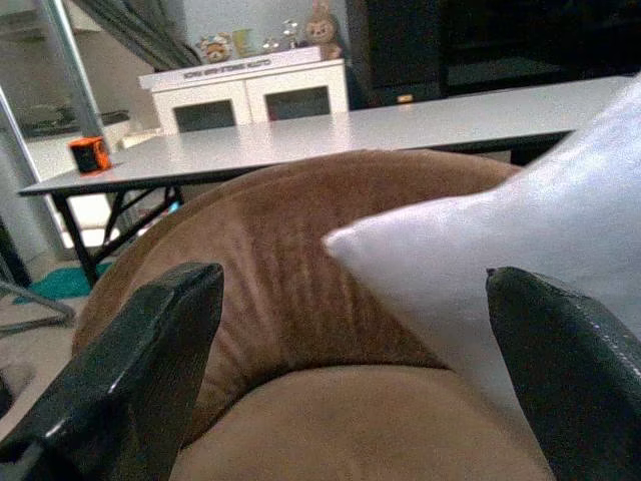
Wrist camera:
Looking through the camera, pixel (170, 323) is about 0.07 metres away.
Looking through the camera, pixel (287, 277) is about 0.71 metres away.
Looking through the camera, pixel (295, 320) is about 0.72 metres away.
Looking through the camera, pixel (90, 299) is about 0.59 metres away.
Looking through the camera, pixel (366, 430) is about 0.59 metres away.
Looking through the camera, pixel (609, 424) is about 0.06 metres away.
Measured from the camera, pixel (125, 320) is 0.07 metres away.
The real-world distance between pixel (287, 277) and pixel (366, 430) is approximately 0.27 metres.
